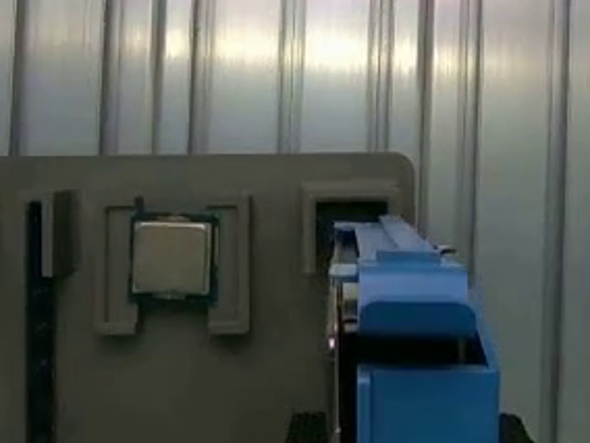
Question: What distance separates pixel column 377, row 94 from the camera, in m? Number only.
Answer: 0.366

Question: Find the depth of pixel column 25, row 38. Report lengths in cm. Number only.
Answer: 37.1

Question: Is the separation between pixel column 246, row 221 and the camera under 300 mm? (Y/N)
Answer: N.

